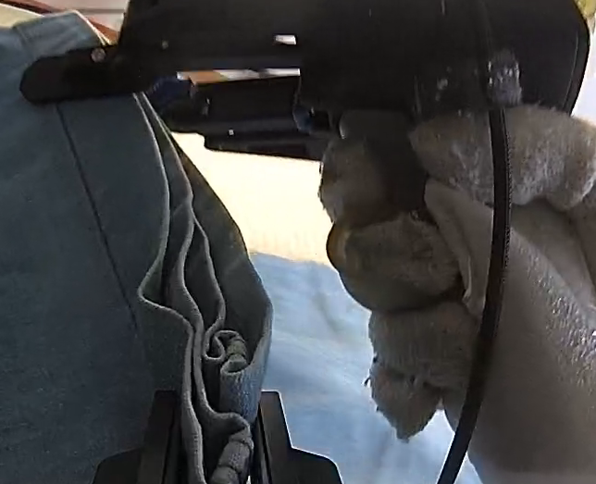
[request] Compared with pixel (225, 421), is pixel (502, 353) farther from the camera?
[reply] yes
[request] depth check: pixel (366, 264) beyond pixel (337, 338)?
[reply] no
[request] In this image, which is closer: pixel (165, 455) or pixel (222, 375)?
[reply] pixel (165, 455)
